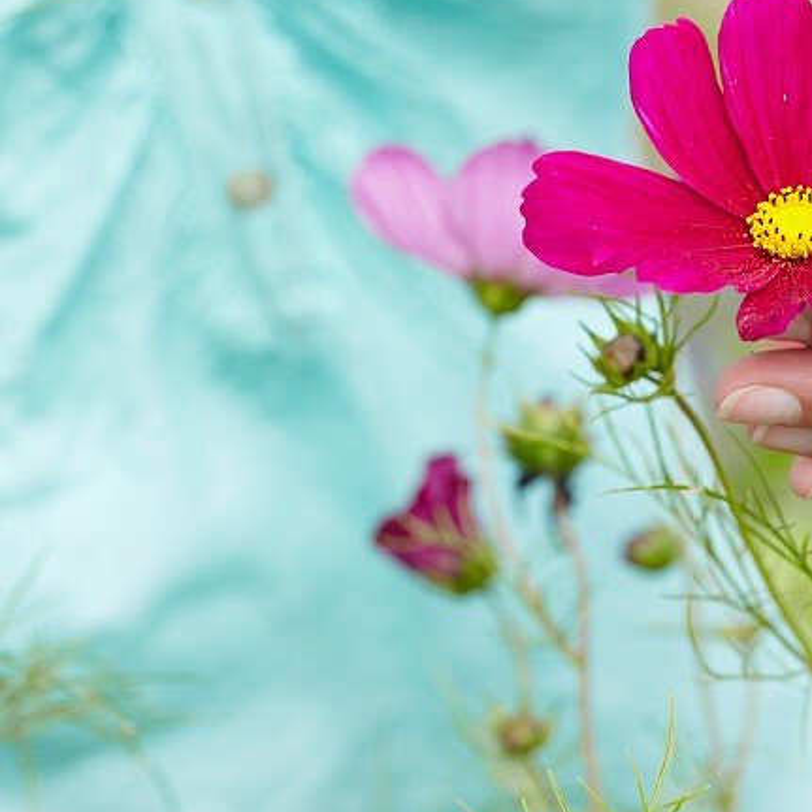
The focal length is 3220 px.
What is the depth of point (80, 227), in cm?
76.5
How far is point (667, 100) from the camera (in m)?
0.511
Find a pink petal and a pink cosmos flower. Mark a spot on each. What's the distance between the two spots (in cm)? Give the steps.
Pink petal: pixel (635, 228), depth ≈ 50.2 cm
Pink cosmos flower: pixel (797, 174), depth ≈ 51.5 cm
Difference in the image plane ≈ 2.8 cm
Depth difference = 51.5 − 50.2 = 1.3 cm
Straight-line distance = √(difference in the image plane² + depth difference²) = √(2.8² + 1.3²) = 3.1 cm
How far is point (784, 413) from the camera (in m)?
0.513
